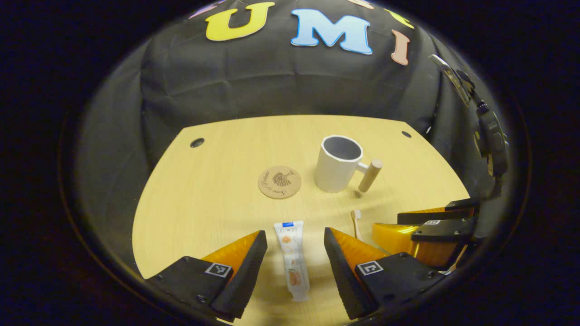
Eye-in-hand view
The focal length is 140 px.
estimated depth of the round cork coaster (cm) = 29
estimated depth of the toothpaste tube (cm) = 17
estimated depth of the white cup (cm) = 22
estimated depth of the pale wooden desktop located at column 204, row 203 (cm) = 25
the round cork coaster width estimate (cm) = 9
distance from the white cup located at column 337, row 165 to the toothpaste tube located at column 292, row 260 (cm) = 18
